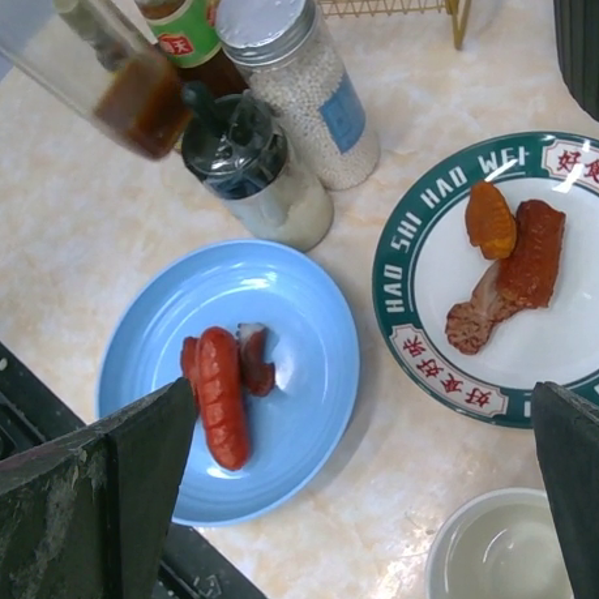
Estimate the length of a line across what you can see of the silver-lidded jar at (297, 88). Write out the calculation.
True span ≈ 5.2 cm
Endpoints: (267, 102), (343, 68)
Apparent span = sqrt((343 - 267)^2 + (102 - 68)^2) = 83 px
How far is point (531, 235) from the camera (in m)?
0.35
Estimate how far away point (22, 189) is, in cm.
53.7
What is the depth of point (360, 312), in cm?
40.1
